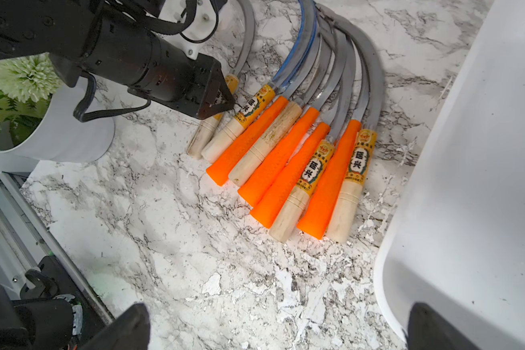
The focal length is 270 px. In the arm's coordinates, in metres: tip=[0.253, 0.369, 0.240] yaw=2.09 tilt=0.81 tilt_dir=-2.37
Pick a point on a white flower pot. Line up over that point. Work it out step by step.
White flower pot: pixel (65, 139)
Where the gripper would land: (322, 279)
Gap right in the image: about -0.335 m
Gap up in the image: about 0.162 m
Image right, in the arm's axes = (cos(yaw), sin(yaw)) = (cos(2.09), sin(2.09)) = (-0.496, 0.868)
Image up, in the arm's axes = (-sin(yaw), cos(yaw)) = (-0.868, -0.496)
Move = gap right * image right + gap up * image up = -0.335 * (-0.496, 0.868) + 0.162 * (-0.868, -0.496) = (0.026, -0.371) m
Target = tip + move = (0.253, 0.369) + (0.026, -0.371) = (0.279, -0.002) m
Length of the move = sqrt(0.026^2 + (-0.371)^2) = 0.372 m
Lined up before moving (within 0.02 m)? 0.372 >= 0.02, so no
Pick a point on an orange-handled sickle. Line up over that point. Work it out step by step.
Orange-handled sickle: pixel (235, 151)
Where the gripper would land: (322, 279)
Gap right in the image: about -0.105 m
Gap up in the image: about 0.146 m
Image right, in the arm's axes = (cos(yaw), sin(yaw)) = (cos(2.09), sin(2.09)) = (-0.496, 0.868)
Image up, in the arm's axes = (-sin(yaw), cos(yaw)) = (-0.868, -0.496)
Move = gap right * image right + gap up * image up = -0.105 * (-0.496, 0.868) + 0.146 * (-0.868, -0.496) = (-0.075, -0.164) m
Target = tip + move = (0.253, 0.369) + (-0.075, -0.164) = (0.178, 0.205) m
Length of the move = sqrt((-0.075)^2 + (-0.164)^2) = 0.180 m
Lined up before moving (within 0.02 m)? 0.180 >= 0.02, so no
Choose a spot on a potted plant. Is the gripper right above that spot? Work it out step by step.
Potted plant: pixel (6, 101)
Where the gripper would land: (322, 279)
Gap right in the image: about -0.351 m
Gap up in the image: about 0.181 m
Image right, in the arm's axes = (cos(yaw), sin(yaw)) = (cos(2.09), sin(2.09)) = (-0.496, 0.868)
Image up, in the arm's axes = (-sin(yaw), cos(yaw)) = (-0.868, -0.496)
Move = gap right * image right + gap up * image up = -0.351 * (-0.496, 0.868) + 0.181 * (-0.868, -0.496) = (0.017, -0.394) m
Target = tip + move = (0.253, 0.369) + (0.017, -0.394) = (0.270, -0.025) m
Length of the move = sqrt(0.017^2 + (-0.394)^2) = 0.394 m
Lined up (within 0.02 m)? 0.394 >= 0.02, so no
